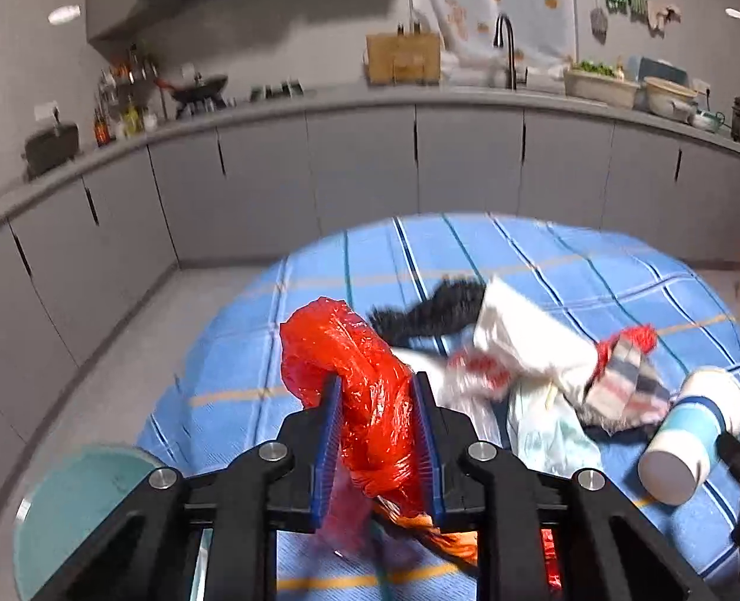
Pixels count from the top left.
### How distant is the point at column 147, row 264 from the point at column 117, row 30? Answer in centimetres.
146.9

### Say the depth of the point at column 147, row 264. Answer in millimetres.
1505

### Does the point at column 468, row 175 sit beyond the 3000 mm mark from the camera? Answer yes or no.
no

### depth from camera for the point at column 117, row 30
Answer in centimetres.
127.8

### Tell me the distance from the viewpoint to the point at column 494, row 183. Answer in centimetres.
136.8

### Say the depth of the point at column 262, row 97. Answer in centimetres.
146.4

